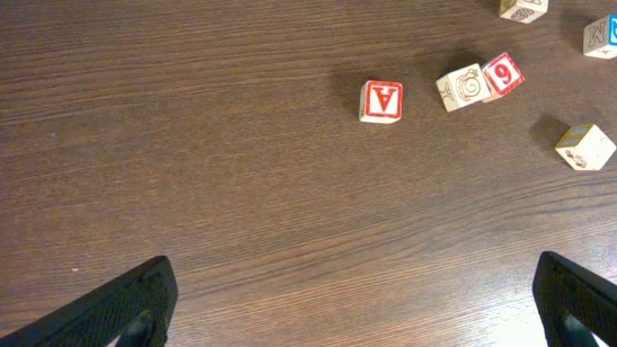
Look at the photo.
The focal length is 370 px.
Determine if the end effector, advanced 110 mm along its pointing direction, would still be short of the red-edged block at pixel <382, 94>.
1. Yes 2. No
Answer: 1. Yes
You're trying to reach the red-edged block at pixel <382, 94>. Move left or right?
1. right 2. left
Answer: 1. right
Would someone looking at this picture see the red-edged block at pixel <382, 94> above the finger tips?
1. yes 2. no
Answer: 1. yes
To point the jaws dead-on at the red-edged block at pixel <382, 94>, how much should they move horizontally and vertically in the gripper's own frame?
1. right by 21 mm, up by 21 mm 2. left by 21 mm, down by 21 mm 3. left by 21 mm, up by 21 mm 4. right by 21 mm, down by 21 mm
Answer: 4. right by 21 mm, down by 21 mm
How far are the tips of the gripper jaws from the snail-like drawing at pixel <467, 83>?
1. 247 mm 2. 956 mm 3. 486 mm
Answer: 1. 247 mm
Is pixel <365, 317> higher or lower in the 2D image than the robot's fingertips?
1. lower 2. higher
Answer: 1. lower
